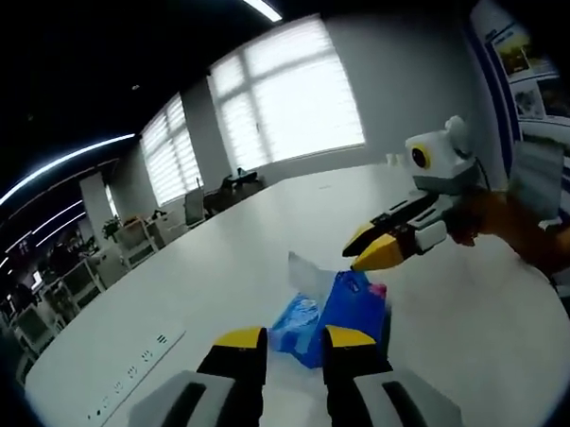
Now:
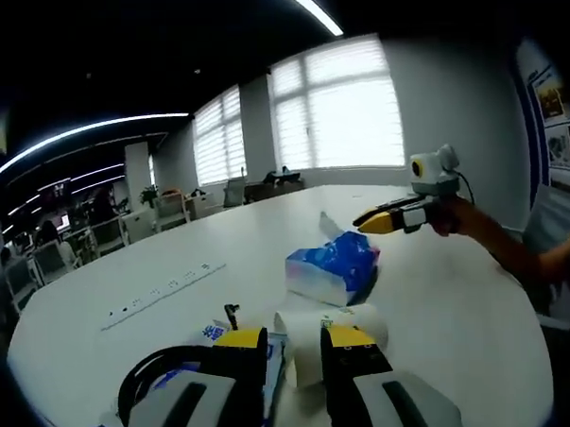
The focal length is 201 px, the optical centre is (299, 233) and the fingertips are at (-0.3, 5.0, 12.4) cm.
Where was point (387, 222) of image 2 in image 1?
[393, 251]
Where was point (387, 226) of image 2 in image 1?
[394, 256]
